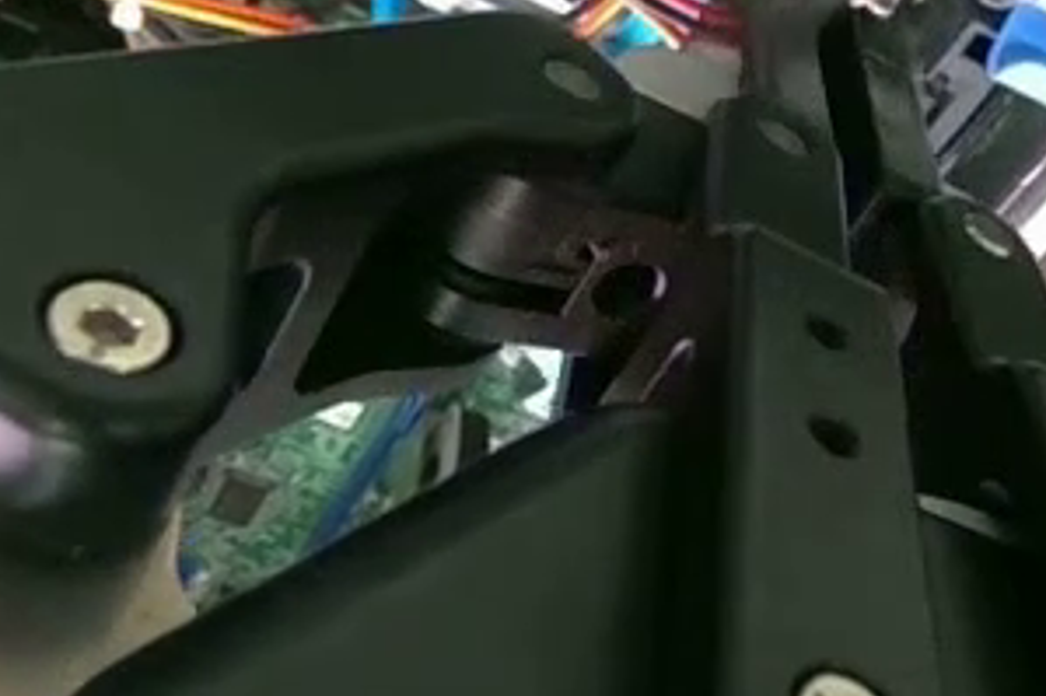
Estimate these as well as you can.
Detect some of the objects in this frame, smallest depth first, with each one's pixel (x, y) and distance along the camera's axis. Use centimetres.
blue cable: [407, 417], 40.1 cm
green circuit board: [250, 515], 44.0 cm

